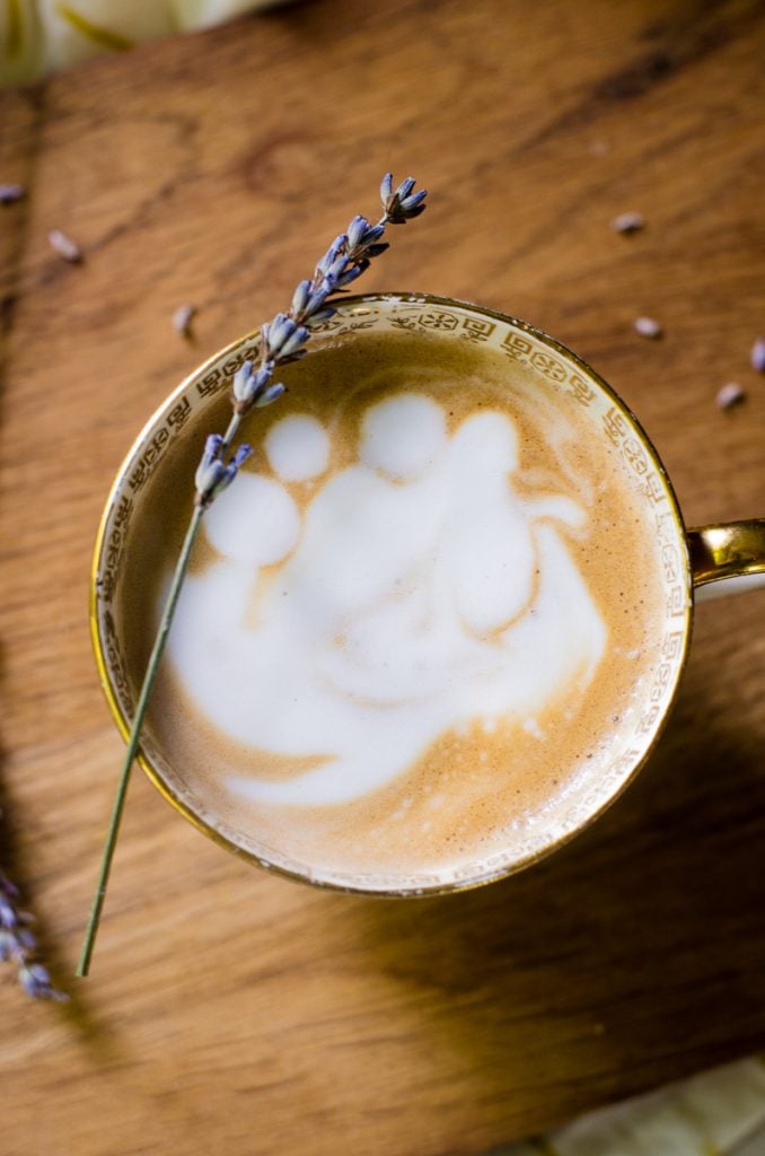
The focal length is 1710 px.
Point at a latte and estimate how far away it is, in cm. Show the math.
Location: (399, 614)
Endpoints: (271, 859), (538, 365)
Apparent span = √((538 − 271)² + (859 − 365)²) = 562 px
Physical span ≈ 8.5 cm
Depth = focal length × physical span ÷ apparent span = 1710 × 8.5 ÷ 562 = 25.9 cm
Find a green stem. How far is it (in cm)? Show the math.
Location: (140, 723)
Endpoints: (76, 972), (232, 418)
Apparent span = √((232 − 76)² + (972 − 418)²) = 576 px
Physical span ≈ 7.9 cm
Depth = focal length × physical span ÷ apparent span = 1710 × 7.9 ÷ 576 = 23.5 cm
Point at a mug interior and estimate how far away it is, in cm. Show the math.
Location: (548, 377)
Endpoints: (91, 598), (683, 548)
Apparent span = √((683 − 91)² + (598 − 548)²) = 594 px
Physical span ≈ 8.7 cm
Depth = focal length × physical span ÷ apparent span = 1710 × 8.7 ÷ 594 = 25.0 cm
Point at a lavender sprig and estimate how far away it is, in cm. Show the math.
Location: (221, 455)
Endpoints: (82, 970), (388, 173)
Apparent span = √((388 − 82)² + (970 − 173)²) = 854 px
Physical span ≈ 12.0 cm
Depth = focal length × physical span ÷ apparent span = 1710 × 12.0 ÷ 854 = 24.0 cm
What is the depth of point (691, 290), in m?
0.286
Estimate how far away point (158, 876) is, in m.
0.276
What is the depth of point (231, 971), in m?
0.277
